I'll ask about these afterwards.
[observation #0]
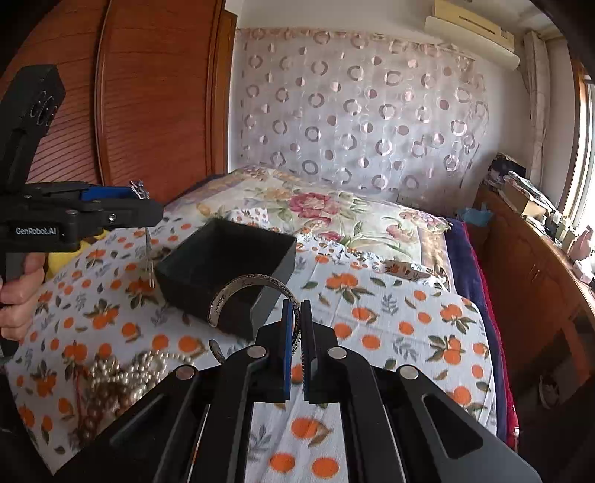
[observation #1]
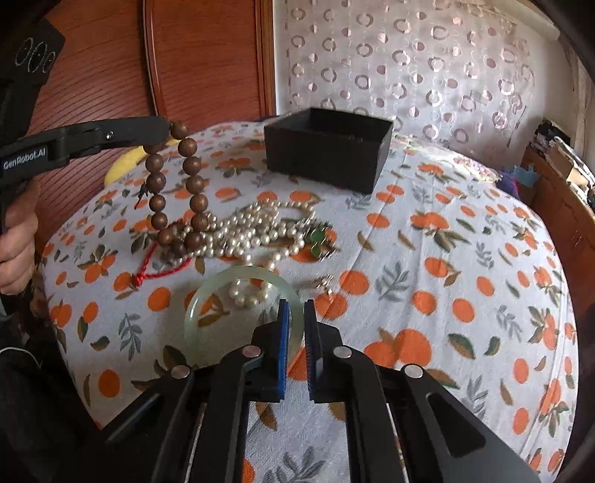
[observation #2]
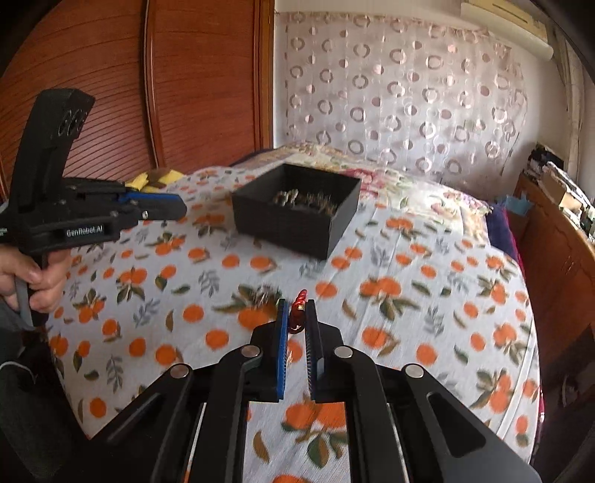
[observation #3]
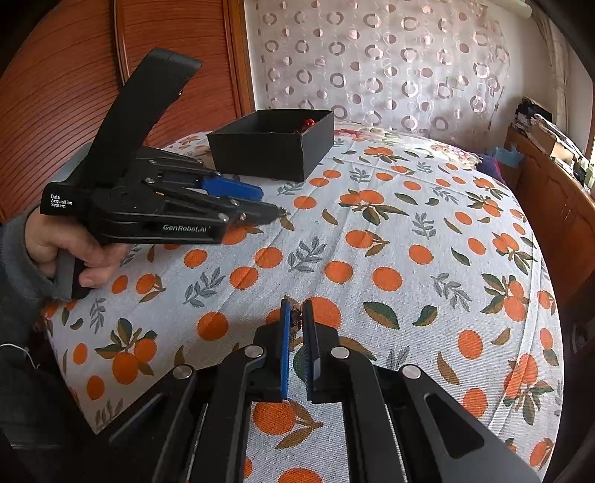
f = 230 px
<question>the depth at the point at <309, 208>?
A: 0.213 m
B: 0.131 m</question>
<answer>A</answer>
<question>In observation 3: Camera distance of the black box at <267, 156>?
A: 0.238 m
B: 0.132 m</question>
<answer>A</answer>
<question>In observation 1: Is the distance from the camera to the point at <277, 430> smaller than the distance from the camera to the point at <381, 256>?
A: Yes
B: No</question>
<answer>A</answer>
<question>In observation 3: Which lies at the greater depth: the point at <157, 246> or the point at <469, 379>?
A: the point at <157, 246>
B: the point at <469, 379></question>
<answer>A</answer>
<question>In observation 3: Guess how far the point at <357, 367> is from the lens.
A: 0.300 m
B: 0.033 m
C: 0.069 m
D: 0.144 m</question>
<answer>C</answer>
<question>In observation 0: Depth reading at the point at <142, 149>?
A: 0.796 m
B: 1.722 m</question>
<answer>A</answer>
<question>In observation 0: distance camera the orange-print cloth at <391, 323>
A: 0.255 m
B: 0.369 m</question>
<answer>A</answer>
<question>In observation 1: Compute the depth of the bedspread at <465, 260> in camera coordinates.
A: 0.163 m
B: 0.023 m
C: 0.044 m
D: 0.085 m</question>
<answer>A</answer>
